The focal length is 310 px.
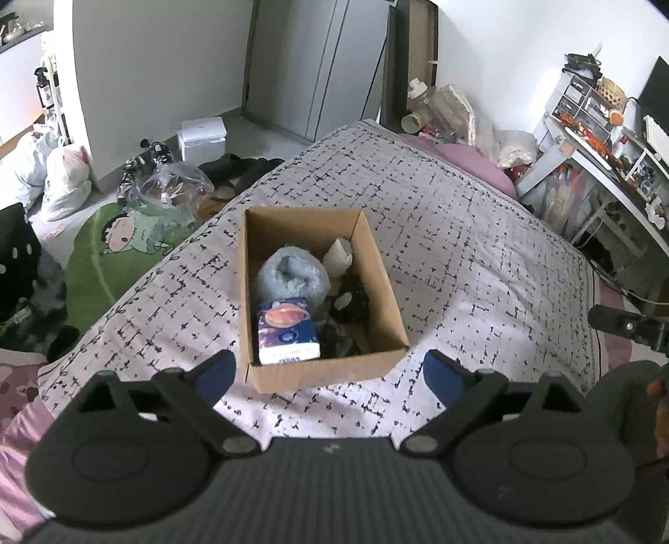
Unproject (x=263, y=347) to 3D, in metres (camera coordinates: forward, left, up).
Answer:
(0.253, 0.056, -0.056)

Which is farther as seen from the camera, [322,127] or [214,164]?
[322,127]

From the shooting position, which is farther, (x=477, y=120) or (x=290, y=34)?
(x=290, y=34)

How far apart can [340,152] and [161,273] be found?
44.4cm

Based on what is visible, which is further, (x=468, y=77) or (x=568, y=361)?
(x=468, y=77)

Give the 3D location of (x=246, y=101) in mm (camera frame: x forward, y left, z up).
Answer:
(1502, 475, 1005)

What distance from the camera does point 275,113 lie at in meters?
1.468

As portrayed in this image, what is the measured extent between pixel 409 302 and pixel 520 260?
0.301 meters

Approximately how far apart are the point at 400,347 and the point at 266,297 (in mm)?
147

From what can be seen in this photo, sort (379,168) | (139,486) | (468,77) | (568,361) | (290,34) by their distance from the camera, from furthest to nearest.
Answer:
(290,34)
(468,77)
(379,168)
(568,361)
(139,486)

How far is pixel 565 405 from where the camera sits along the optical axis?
2.60 inches

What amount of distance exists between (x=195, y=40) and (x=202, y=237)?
1.185 m

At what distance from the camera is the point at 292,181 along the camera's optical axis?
0.542m

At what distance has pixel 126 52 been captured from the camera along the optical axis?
732 millimetres

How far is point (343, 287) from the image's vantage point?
417 millimetres

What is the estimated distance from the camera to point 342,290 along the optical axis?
1.357 feet

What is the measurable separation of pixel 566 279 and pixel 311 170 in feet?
1.994

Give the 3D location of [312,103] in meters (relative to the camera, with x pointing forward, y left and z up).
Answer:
(1.338, 0.089, 0.853)

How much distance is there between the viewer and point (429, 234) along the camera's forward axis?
1.792ft

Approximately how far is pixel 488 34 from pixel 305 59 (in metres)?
0.827

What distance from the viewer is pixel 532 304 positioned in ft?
1.565

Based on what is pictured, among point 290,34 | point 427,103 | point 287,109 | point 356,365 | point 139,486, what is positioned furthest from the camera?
point 287,109

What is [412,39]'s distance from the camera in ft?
2.355
